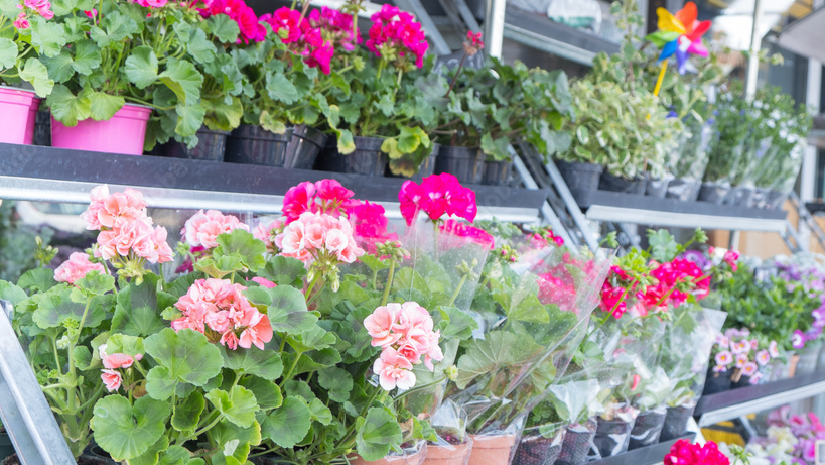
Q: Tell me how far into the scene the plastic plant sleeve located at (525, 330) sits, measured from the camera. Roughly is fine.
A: 1.9 m
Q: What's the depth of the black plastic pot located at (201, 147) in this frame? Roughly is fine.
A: 1.9 m
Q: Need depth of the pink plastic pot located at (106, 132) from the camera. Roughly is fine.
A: 1.8 m
